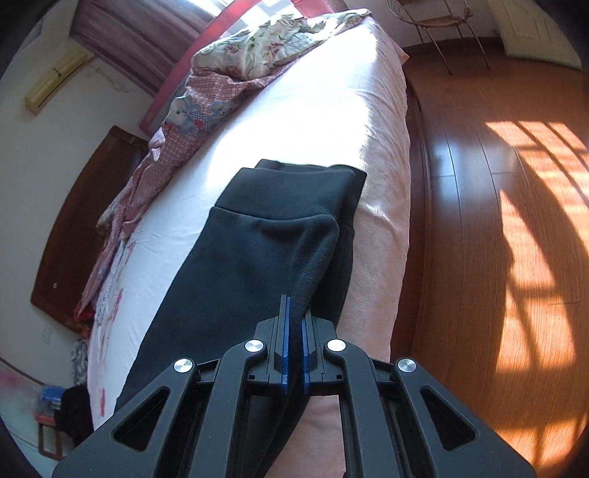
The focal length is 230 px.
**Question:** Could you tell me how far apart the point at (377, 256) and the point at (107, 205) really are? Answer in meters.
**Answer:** About 2.111 meters apart.

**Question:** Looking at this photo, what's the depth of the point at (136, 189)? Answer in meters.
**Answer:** The point at (136, 189) sits about 0.799 meters away.

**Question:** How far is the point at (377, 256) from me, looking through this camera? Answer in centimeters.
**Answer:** I'd estimate 17.7 centimeters.

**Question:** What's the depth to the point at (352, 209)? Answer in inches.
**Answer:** About 6.5 inches from the camera.

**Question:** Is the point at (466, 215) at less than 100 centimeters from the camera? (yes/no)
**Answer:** yes

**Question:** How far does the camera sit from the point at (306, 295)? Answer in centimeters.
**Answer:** The depth is 12.4 centimeters.

